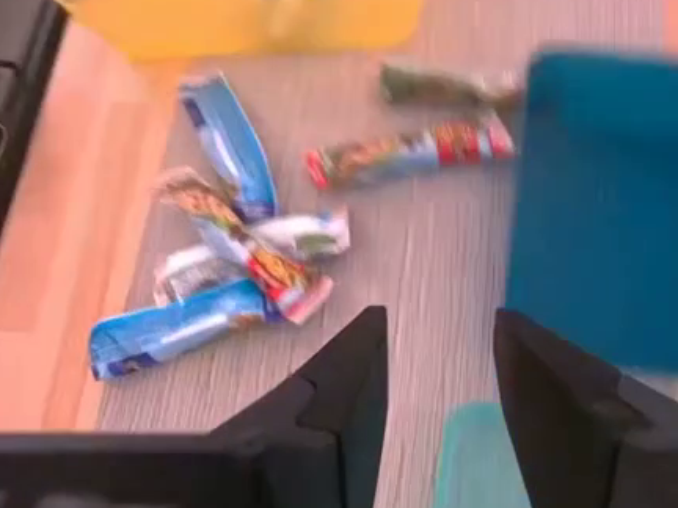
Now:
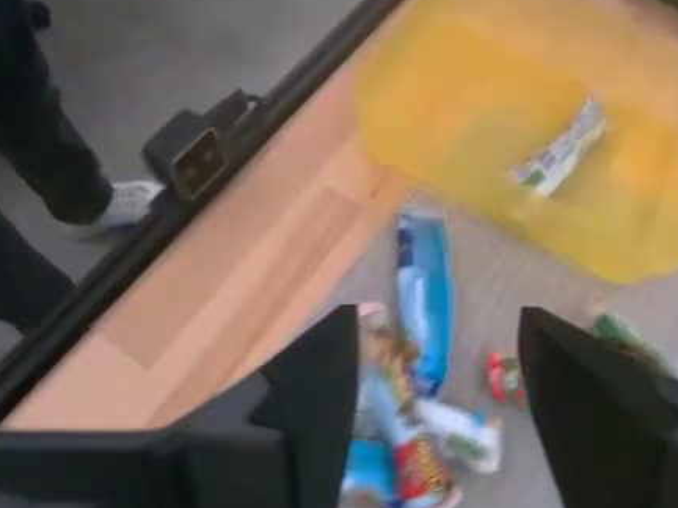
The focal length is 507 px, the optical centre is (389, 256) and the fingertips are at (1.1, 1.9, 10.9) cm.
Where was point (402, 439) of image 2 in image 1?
[244, 258]
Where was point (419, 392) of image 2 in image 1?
[252, 217]
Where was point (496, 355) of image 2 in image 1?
[312, 154]
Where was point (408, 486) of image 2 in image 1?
[271, 291]
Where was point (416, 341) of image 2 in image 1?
[232, 179]
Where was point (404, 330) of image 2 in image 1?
[220, 176]
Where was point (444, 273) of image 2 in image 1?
[241, 116]
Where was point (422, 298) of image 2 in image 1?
[225, 143]
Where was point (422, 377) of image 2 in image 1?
[249, 204]
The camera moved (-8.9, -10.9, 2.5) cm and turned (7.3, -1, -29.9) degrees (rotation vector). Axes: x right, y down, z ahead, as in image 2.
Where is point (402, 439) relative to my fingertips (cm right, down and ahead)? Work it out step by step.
In image 1: (244, 258)
Lens distortion: small
Without the rotation = (244, 258) rotated by (-7.3, 1, 29.9) degrees = (255, 250)
Parallax in y = 250 − 439 = -189 px
Pixels from centre = 250 − 256 = -6 px
Depth = (focal length × move down − pixels from centre × move ahead) ÷ parallax = (507 × (-10.9) − (-6) × 2.5) ÷ (-189) = (-5526.3 − (-15)) ÷ (-189) = -5511.3 ÷ (-189) = 29.2 cm
Right of the camera = (x − centre x) × depth ÷ focal length = (402 − 389) × 29.2 ÷ 507 = 0.7 cm
Down from the camera = (y − centre y) × depth ÷ focal length = (439 − 256) × 29.2 ÷ 507 = 10.5 cm
From the fingertips = (right, down, depth) − fingertips = (0.7, 10.5, 29.2) − (1.1, 1.9, 10.9) = (-0.4, 8.6, 18.3) cm
If I closed now, would that point be between the fingertips? no
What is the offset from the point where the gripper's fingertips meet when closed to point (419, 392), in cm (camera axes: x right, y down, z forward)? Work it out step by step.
In image 1: (252, 217)
Lens distortion: small
Without the rotation = (252, 217) rotated by (-7.3, 1, 29.9) degrees = (283, 219)
Parallax in y = 219 − 392 = -173 px
Pixels from centre = 219 − 256 = -37 px
Depth = (focal length × move down − pixels from centre × move ahead) ÷ parallax = (507 × (-10.9) − (-37) × 2.5) ÷ (-173) = (-5526.3 − (-92.5)) ÷ (-173) = -5433.8 ÷ (-173) = 31.4 cm
Right of the camera = (x − centre x) × depth ÷ focal length = (419 − 389) × 31.4 ÷ 507 = 1.9 cm
Down from the camera = (y − centre y) × depth ÷ focal length = (392 − 256) × 31.4 ÷ 507 = 8.4 cm
From the fingertips = (right, down, depth) − fingertips = (1.9, 8.4, 31.4) − (1.1, 1.9, 10.9) = (0.8, 6.5, 20.5) cm
If I closed now, would that point be between the fingertips? no
